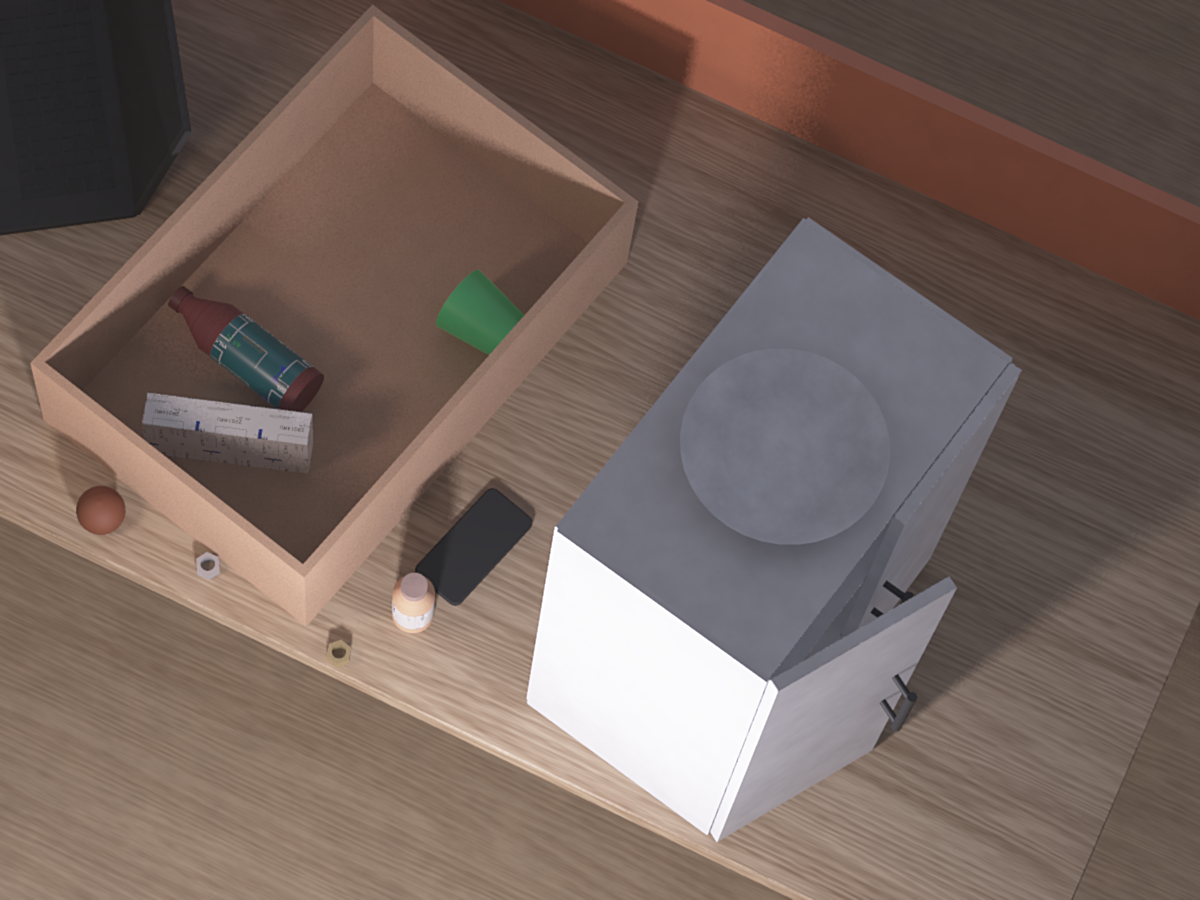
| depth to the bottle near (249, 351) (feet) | 12.5 |
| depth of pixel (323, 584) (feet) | 12.1 |
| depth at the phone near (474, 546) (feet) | 12.5 |
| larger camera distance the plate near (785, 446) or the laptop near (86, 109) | laptop |
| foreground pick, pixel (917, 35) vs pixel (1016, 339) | pixel (1016, 339) |
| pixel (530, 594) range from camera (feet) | 12.5 |
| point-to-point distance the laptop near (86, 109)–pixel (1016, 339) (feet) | 3.8 |
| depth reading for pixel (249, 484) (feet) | 12.5 |
